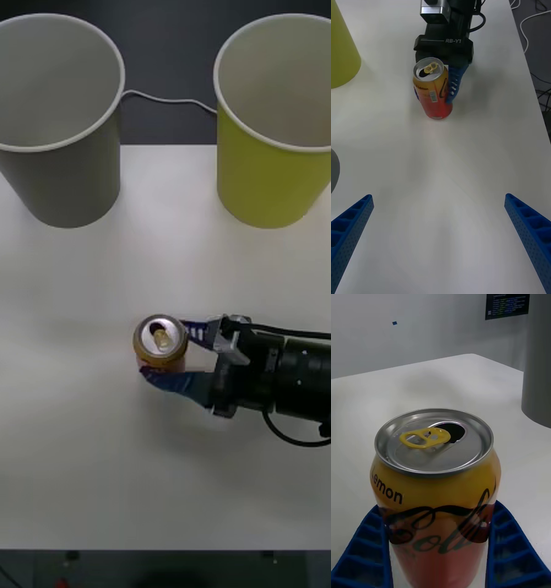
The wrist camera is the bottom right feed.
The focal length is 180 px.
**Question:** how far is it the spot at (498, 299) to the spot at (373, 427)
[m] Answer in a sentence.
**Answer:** From the spot at (498, 299) to the spot at (373, 427) it is 1.28m.

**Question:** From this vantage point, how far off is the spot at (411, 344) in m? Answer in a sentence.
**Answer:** The spot at (411, 344) is at a depth of 1.29m.

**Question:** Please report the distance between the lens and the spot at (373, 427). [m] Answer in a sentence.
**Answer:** From where the picture was taken, the spot at (373, 427) is about 0.34m away.

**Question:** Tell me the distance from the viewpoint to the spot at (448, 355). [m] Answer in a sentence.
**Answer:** Judging by eye, the spot at (448, 355) is 1.42m from the camera.

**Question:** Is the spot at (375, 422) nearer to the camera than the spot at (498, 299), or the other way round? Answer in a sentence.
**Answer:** In the depth comparison of the spot at (498, 299) and the spot at (375, 422), the closer one is the spot at (375, 422).

